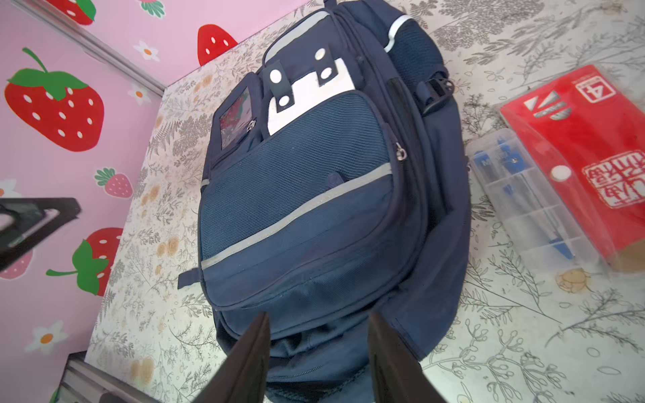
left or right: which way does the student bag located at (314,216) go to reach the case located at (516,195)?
right
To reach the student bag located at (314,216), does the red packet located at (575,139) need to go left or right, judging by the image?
left
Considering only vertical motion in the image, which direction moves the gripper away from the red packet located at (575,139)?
down
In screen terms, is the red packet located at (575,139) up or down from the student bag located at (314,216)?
up
